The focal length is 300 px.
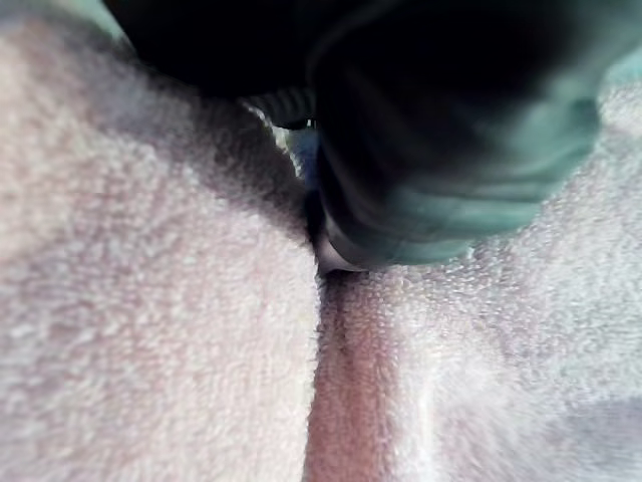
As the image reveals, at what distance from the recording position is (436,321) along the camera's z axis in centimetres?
8.4

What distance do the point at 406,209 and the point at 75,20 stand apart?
0.266ft

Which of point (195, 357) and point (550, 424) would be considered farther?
point (550, 424)

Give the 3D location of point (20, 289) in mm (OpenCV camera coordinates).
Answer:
(-48, 6, 47)

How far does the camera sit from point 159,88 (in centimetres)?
7.3

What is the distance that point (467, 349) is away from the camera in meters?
0.085

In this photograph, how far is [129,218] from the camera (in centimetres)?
6.2

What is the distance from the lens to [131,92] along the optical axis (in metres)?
0.069

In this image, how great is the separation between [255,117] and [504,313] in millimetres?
88

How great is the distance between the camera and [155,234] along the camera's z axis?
0.064 metres

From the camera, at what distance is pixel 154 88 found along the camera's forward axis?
0.238 feet

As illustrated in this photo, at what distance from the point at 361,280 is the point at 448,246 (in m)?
0.025

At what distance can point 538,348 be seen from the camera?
8.5cm

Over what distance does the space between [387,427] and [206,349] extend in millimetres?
47

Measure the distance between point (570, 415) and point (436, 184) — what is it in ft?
0.270

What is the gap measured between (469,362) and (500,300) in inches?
0.76

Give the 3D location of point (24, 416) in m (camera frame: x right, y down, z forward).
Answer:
(-0.043, 0.023, 0.042)

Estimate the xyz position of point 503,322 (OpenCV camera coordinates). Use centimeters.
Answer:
(4.9, 2.0, 8.6)

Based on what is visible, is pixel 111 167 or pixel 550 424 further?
pixel 550 424

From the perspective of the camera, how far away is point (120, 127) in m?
0.066
